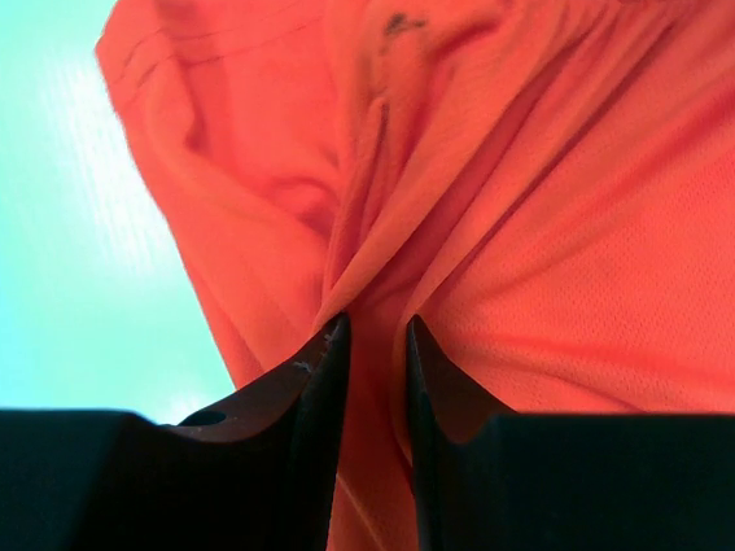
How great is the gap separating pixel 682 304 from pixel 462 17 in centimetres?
10.2

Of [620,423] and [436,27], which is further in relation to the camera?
[436,27]

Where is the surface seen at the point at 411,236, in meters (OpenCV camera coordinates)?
(0.013, -0.011, 0.148)

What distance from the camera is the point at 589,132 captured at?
0.141 m

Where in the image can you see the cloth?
(593, 214)

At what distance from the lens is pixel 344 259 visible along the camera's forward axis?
0.495 feet

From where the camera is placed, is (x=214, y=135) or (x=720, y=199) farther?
(x=214, y=135)

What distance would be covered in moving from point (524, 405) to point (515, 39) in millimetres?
104

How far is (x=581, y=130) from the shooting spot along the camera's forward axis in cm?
14.1

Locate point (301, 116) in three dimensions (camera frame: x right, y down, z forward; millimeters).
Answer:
(-20, -49, 156)

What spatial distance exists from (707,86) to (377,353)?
0.121 m

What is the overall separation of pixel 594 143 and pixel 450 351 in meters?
0.073

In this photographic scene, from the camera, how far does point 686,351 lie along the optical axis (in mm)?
140

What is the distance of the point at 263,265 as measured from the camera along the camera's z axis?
0.518 ft

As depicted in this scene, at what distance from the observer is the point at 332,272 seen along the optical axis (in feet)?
0.492

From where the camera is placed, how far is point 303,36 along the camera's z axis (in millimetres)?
156

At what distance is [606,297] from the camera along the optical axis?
5.53 inches

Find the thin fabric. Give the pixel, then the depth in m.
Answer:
(375, 345), 0.153 m

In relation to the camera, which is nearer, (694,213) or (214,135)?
(694,213)
